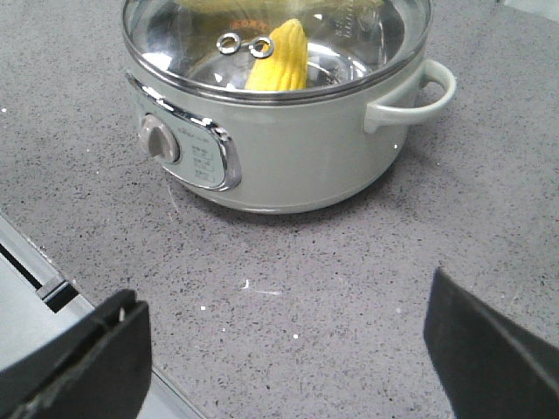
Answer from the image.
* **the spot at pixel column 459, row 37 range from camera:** 558 millimeters
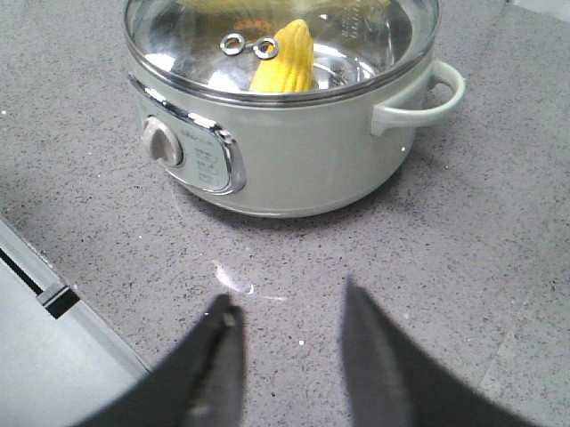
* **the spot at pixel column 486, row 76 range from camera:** 508 millimeters
